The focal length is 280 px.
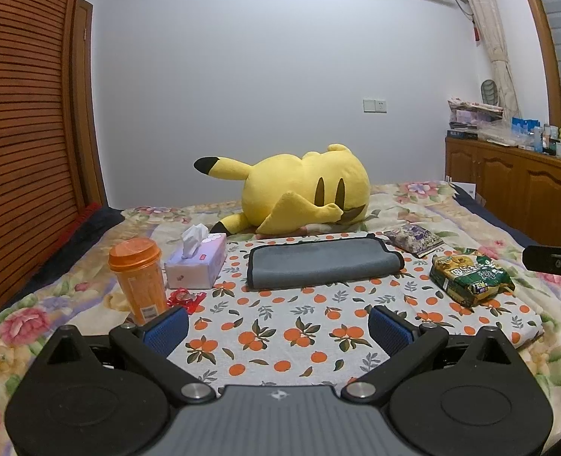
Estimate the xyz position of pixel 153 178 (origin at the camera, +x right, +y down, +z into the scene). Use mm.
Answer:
(-890, -358, 1813)

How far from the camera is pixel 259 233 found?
0.807 meters

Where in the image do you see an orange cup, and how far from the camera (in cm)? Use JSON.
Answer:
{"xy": [139, 280], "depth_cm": 35.1}

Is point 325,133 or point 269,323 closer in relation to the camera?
point 269,323

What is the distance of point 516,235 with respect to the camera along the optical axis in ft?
2.204

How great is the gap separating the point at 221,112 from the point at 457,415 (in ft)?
6.209

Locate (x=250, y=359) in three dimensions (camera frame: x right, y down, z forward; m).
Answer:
(-0.039, 0.169, 0.331)

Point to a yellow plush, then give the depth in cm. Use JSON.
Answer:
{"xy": [304, 194], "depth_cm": 78.3}

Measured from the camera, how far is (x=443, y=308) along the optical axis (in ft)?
1.251

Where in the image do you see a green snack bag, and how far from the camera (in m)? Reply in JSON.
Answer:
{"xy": [469, 278], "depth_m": 0.394}

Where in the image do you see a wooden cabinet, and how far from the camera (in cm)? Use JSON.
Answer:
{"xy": [514, 190], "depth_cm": 115.0}

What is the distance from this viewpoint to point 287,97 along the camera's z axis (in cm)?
169.9

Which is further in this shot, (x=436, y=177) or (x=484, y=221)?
(x=436, y=177)

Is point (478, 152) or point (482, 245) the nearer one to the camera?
point (482, 245)

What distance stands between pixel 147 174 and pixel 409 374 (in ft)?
6.668

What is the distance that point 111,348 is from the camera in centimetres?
8.1

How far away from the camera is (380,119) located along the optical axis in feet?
5.781

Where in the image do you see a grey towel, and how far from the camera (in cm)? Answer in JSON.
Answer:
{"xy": [323, 263], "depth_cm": 53.8}

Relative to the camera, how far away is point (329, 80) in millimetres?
1668

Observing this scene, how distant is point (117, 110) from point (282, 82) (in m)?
1.174

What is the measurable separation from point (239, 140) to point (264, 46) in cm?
68.1

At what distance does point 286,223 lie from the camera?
74.6 cm

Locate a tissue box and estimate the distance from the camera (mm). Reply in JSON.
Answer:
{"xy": [197, 263], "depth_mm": 495}
